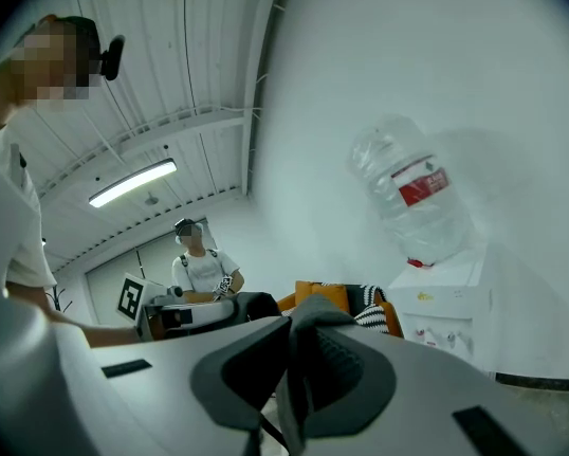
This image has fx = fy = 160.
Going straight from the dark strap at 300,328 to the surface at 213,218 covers 3.40 metres.
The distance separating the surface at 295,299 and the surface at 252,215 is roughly 1.89 metres.
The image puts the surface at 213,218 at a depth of 3.15 metres.
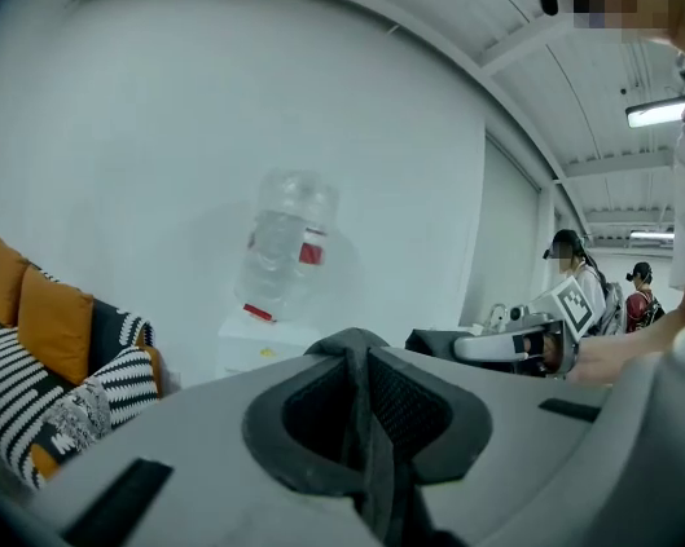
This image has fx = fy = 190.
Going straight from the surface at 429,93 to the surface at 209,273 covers 1.61 metres.
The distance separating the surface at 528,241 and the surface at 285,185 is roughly 2.65 metres.
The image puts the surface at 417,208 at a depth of 0.97 metres.
